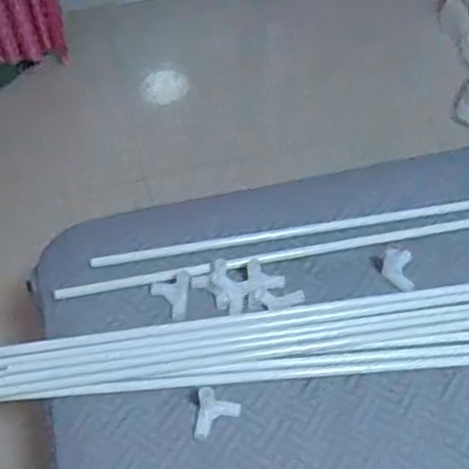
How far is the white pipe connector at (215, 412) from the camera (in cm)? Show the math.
Edges: (204, 387), (204, 441)
Physical span ≈ 7.1 cm
Apparent span = 441 − 387 = 54 px
Focal length ≈ 680 px
Depth = focal length × physical span / apparent span = 680 × 7.1 / 54 = 89.4 cm
